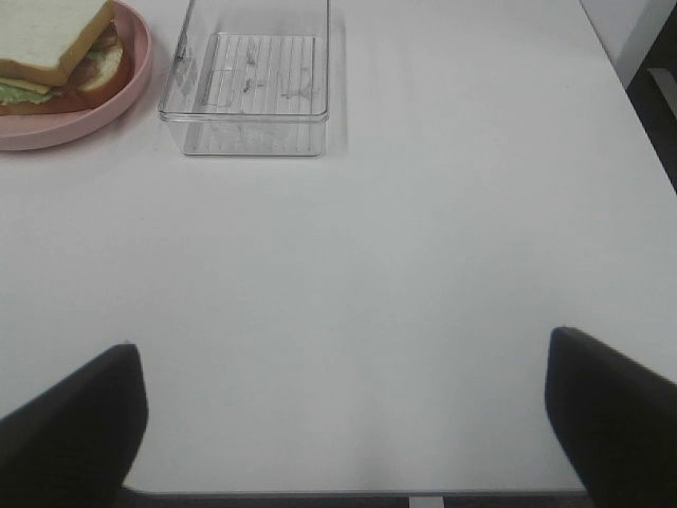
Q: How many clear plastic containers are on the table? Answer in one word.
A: One
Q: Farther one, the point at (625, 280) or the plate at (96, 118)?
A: the plate at (96, 118)
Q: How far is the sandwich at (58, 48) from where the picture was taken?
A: approx. 453 millimeters
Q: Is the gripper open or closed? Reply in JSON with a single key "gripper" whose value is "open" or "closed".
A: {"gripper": "open"}
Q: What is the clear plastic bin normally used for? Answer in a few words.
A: Storing and organizing items
